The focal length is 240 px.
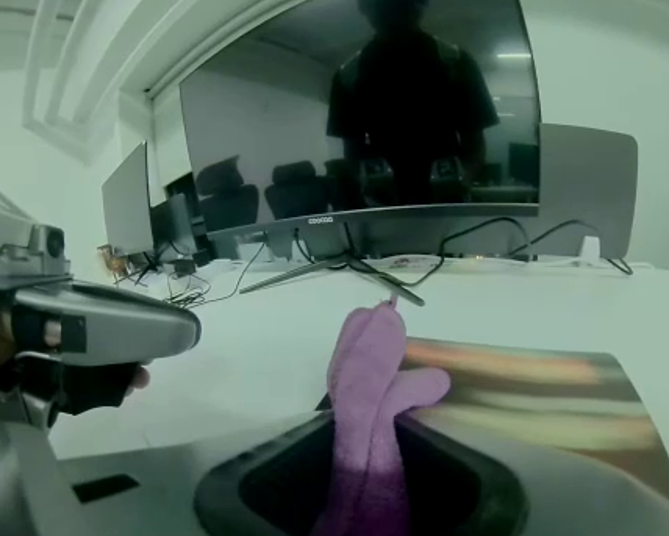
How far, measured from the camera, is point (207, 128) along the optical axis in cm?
41.6

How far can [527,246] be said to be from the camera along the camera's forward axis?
0.351 m

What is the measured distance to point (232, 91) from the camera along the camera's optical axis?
14.31 inches

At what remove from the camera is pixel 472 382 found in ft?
0.462

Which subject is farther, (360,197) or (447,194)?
(360,197)

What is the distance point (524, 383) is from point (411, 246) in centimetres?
36.0

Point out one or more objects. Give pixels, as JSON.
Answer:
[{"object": "cloth", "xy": [366, 463]}]

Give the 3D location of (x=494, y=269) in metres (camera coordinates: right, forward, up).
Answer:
(0.274, 0.353, 0.002)

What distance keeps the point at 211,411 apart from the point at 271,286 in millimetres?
292

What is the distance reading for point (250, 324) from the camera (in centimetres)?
31.1

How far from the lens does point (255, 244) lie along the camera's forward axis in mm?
657

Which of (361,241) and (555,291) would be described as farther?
(361,241)

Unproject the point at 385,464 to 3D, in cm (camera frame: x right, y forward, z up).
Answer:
(1.8, 7.6, -8.0)

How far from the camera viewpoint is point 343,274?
17.54 inches

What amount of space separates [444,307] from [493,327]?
69 mm

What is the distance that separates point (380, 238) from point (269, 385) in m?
0.371

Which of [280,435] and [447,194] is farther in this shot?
[447,194]

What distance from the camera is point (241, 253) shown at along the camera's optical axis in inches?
28.16
